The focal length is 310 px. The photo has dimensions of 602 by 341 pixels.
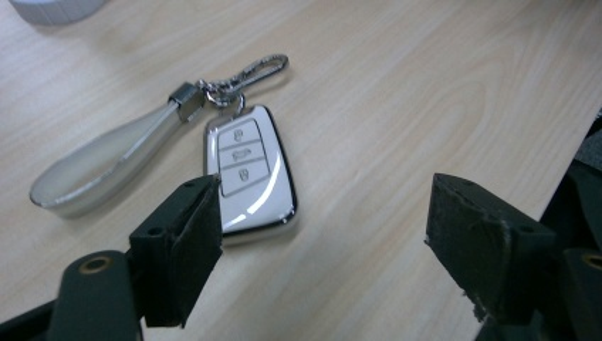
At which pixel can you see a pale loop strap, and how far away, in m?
(107, 164), 0.144 m

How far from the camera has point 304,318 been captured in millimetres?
125

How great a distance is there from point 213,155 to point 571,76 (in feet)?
0.75

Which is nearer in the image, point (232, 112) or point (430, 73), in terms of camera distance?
point (232, 112)

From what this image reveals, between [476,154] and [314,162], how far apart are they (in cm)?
8.9

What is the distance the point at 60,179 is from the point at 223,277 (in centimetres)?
8.8

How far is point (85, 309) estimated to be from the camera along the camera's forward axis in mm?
52

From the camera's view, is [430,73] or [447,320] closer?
[447,320]

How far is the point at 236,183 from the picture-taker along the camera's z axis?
13.8 centimetres

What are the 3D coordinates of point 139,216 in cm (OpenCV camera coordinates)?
(-7.6, 2.2, 14.4)

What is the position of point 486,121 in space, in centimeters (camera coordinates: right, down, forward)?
(10.8, -2.9, 17.8)

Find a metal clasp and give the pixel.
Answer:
(244, 76)

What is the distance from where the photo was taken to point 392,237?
0.14 m

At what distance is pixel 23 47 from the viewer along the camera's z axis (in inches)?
7.66

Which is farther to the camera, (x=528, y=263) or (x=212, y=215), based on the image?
(x=212, y=215)

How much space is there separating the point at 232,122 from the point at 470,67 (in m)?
0.16

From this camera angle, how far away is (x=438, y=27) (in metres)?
0.22

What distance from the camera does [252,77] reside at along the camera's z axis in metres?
0.18

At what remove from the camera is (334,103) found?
0.18m
